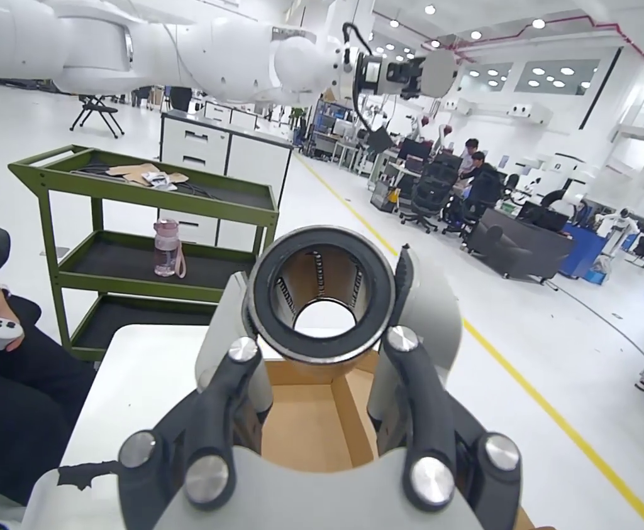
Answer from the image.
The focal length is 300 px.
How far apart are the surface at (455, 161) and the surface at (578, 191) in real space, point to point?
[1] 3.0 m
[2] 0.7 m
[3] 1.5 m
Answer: 3
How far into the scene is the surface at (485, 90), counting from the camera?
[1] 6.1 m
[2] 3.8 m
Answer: 1
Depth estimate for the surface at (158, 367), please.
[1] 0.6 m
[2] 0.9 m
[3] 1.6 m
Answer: 1
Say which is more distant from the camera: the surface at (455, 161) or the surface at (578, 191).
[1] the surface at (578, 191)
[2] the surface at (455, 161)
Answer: 2
